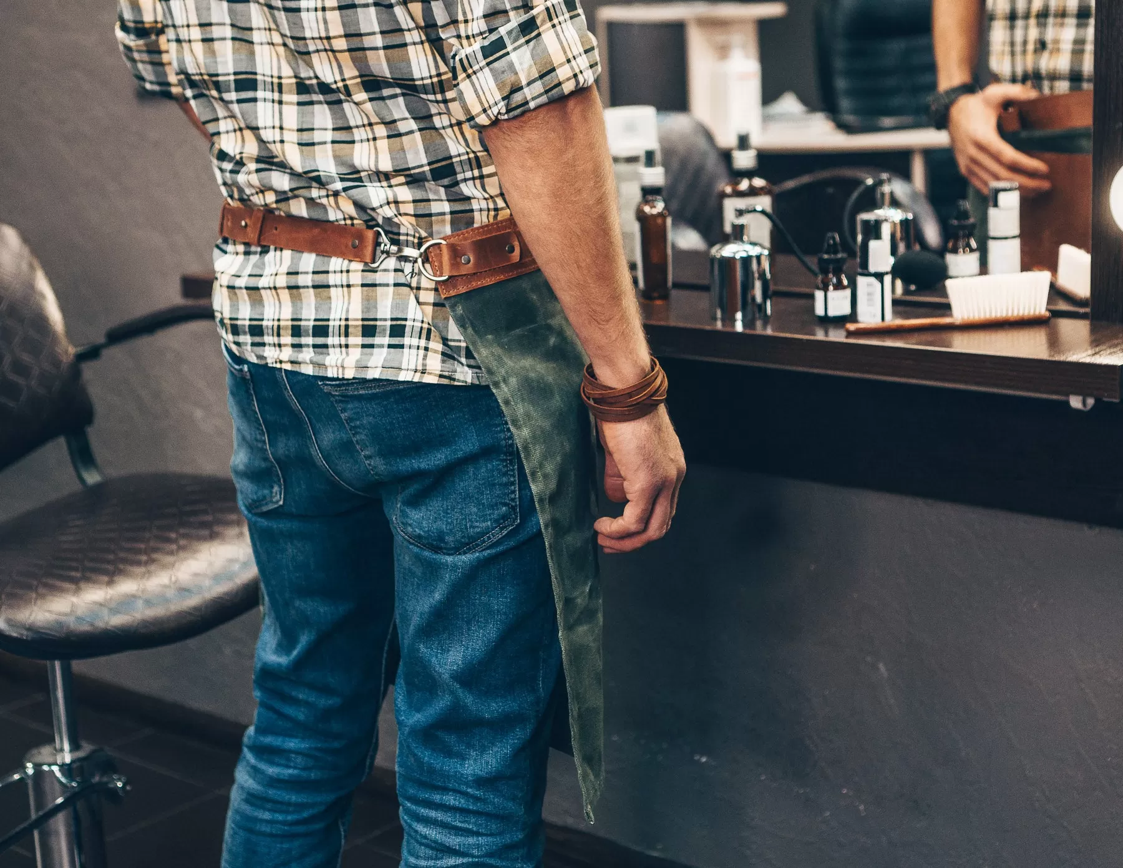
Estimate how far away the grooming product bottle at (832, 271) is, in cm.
140.1
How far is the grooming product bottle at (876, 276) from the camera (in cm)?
138.4
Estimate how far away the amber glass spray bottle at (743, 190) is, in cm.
173.1
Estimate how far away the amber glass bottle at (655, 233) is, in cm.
167.1
